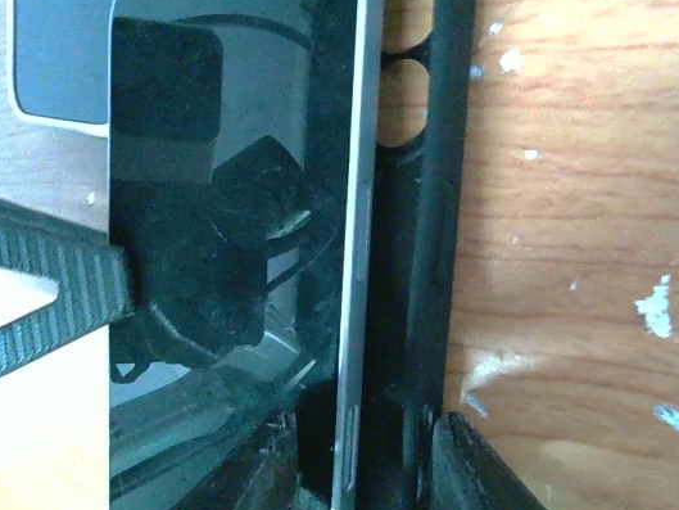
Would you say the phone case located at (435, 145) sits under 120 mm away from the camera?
Yes
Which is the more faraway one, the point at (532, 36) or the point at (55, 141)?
As for the point at (532, 36) and the point at (55, 141), the farther away is the point at (55, 141).
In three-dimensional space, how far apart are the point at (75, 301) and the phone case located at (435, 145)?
The distance separating the point at (75, 301) and the phone case located at (435, 145) is roughly 88 mm.
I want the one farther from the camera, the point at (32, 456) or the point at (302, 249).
Of the two, the point at (32, 456) and the point at (302, 249), the farther is the point at (32, 456).
